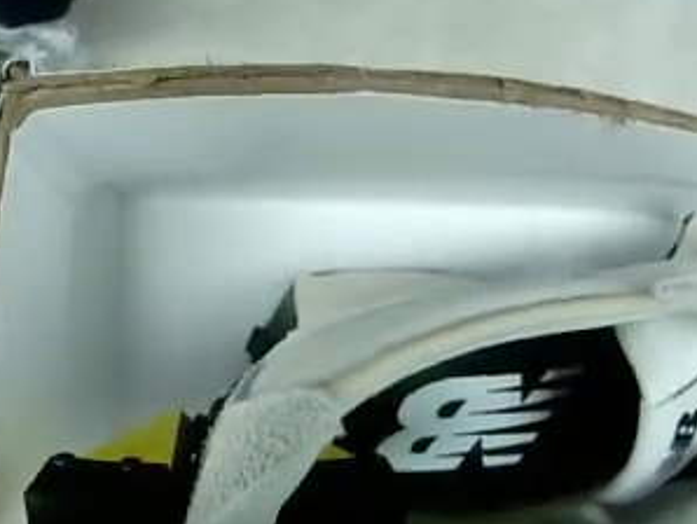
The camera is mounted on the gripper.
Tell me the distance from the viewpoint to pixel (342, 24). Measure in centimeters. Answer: 102.2 centimeters
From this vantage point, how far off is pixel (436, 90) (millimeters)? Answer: 90 millimeters
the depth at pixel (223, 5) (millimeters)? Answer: 962 millimeters
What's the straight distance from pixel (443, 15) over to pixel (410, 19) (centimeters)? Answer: 9.6 centimeters
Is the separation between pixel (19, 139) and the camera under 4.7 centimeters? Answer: No
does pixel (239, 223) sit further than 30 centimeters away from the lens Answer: No
